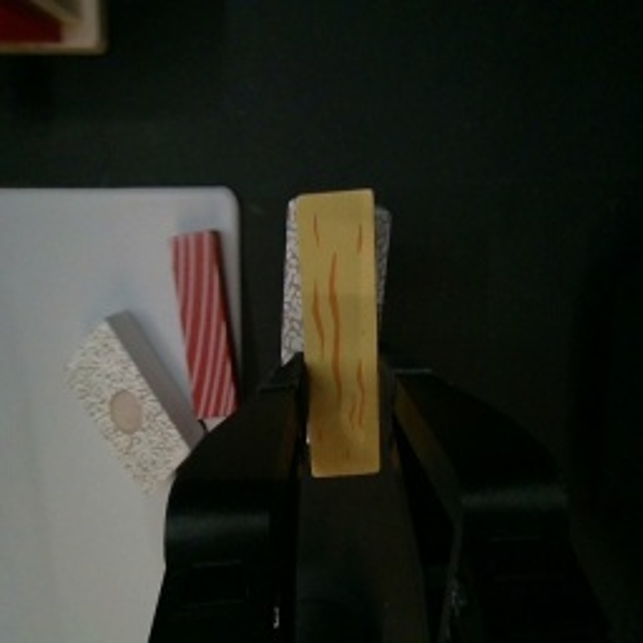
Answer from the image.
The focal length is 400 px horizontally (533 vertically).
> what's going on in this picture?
a black gripper is holding a yellow block over a dark surface, with a white board and a few other patterned blocks nearby.
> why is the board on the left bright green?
it isn't green, the board on the left is white.
> How far are the spot at pixel (x=473, y=501) and the point at (x=337, y=315) from each other? No need to be exact.
0.07 m
> What distance separates the white cutting board at (x=104, y=264) from the spot at pixel (x=440, y=222)? No need to be exact.
0.19 m
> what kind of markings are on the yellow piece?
it has wavy orange-red lines running lengthwise.
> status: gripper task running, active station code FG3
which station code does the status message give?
the station code is FG3.
